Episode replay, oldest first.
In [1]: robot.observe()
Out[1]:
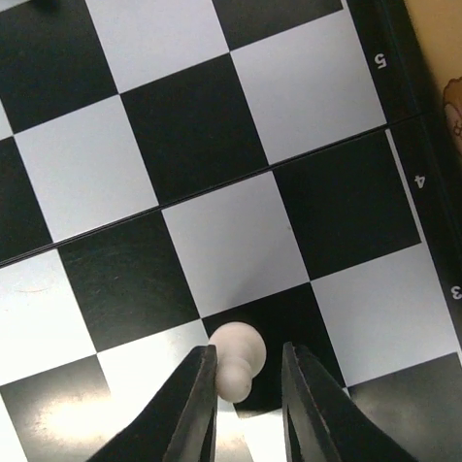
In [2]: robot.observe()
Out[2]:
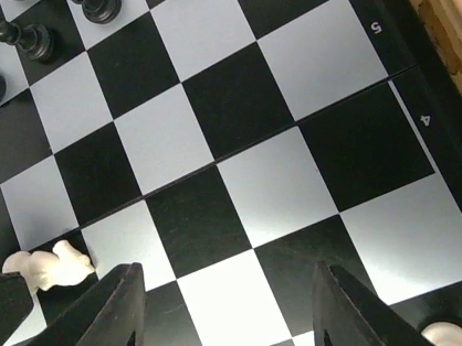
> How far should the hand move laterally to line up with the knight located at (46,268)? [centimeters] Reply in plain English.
The side offset from the fingertips to the knight located at (46,268) works out to 6.9 centimetres to the left.
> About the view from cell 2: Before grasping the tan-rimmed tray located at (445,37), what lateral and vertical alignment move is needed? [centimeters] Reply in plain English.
For the TCP to aim directly at the tan-rimmed tray located at (445,37), the required in-plane correction is 6.0 centimetres to the right and 4.6 centimetres up.
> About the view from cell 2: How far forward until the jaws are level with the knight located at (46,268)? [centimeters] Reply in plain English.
Measured along the approach axis, the fingertips are short of the knight located at (46,268) by 5.5 centimetres.
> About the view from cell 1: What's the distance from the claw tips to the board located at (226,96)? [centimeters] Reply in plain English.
Straight-line range from the fingertips to the board located at (226,96): 7.1 centimetres.
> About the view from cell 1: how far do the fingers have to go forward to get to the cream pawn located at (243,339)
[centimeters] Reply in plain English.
In the gripper's forward direction, the gap from the tips to the cream pawn located at (243,339) measures 0.6 centimetres.
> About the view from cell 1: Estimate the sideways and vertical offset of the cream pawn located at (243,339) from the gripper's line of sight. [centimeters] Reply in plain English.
To line the gripper up with the cream pawn located at (243,339), it should move 0.2 centimetres to the left and 0.4 centimetres up.
